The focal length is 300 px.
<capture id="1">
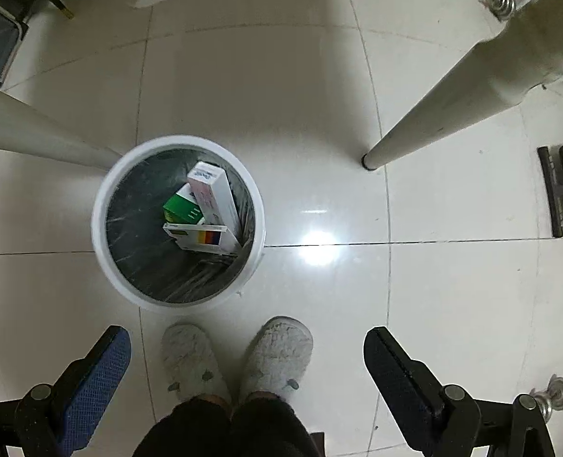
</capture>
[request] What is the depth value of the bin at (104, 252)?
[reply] 14.3 in
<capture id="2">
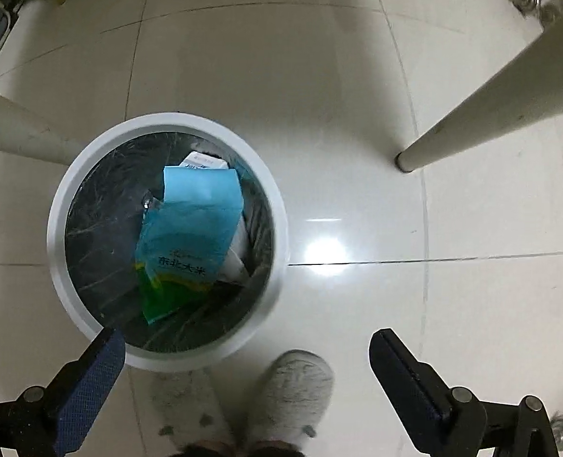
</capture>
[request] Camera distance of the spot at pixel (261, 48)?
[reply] 17.8 in
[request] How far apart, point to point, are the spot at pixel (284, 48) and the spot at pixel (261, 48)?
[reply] 1.6 in
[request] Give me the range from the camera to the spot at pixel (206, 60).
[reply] 17.6 in
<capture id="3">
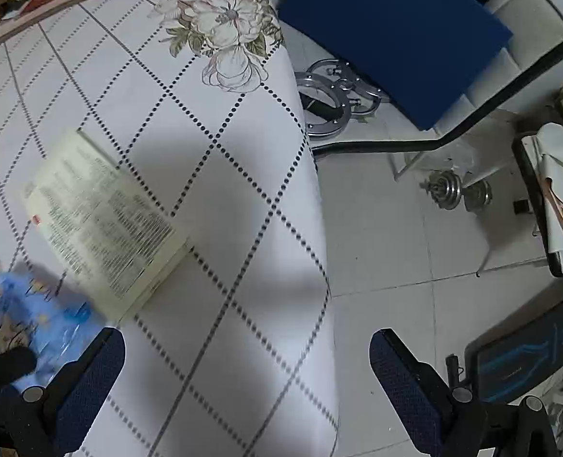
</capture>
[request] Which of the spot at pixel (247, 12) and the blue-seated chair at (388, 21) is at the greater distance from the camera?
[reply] The blue-seated chair at (388, 21)
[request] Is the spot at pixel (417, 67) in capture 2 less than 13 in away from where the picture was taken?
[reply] No
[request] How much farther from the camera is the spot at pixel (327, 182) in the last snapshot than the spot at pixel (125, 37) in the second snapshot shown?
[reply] 19.5 in
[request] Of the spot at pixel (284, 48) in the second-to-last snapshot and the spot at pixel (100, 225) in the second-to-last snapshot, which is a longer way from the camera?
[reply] The spot at pixel (284, 48) in the second-to-last snapshot
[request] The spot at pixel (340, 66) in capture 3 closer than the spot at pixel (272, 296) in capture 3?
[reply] No
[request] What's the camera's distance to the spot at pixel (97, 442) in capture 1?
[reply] 22.6 in
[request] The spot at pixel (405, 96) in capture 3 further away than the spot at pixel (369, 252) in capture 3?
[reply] No
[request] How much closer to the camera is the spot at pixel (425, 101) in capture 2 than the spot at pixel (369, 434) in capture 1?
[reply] 6.6 in
